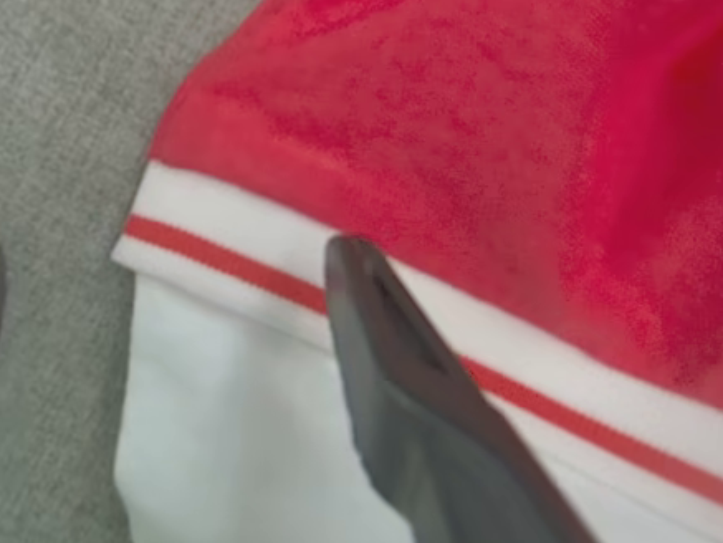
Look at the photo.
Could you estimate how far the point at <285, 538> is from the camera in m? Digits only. 0.124
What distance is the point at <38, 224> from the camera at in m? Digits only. 0.123
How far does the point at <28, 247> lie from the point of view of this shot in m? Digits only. 0.123
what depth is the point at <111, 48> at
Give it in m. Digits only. 0.122
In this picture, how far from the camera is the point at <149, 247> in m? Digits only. 0.124
